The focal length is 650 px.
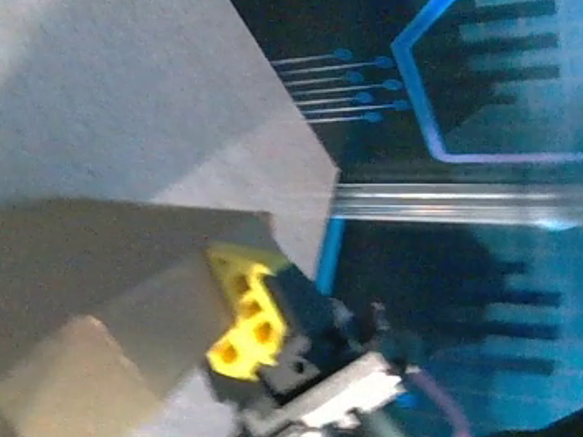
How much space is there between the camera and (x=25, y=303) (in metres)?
0.222

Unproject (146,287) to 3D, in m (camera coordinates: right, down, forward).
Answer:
(-0.054, 0.026, 0.238)

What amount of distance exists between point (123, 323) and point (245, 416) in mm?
86

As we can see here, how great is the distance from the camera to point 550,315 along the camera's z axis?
77.0 cm

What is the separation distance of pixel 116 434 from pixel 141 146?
367mm

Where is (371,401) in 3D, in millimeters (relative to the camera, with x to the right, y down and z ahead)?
(33, 75, 258)

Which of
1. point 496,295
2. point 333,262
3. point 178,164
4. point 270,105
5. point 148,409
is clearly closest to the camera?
point 148,409

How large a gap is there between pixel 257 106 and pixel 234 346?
1.511 ft

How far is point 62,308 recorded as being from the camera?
21.2 centimetres

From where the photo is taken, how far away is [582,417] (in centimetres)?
25.4

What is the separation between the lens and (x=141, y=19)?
531 millimetres

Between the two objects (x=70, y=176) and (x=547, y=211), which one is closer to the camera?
(x=70, y=176)

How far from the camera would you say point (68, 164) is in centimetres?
46.2

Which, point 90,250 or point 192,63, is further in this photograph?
point 192,63

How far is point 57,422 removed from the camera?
7.00 inches

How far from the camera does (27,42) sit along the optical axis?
42.8 cm

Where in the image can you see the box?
[42,336]

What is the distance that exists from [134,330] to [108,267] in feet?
0.171
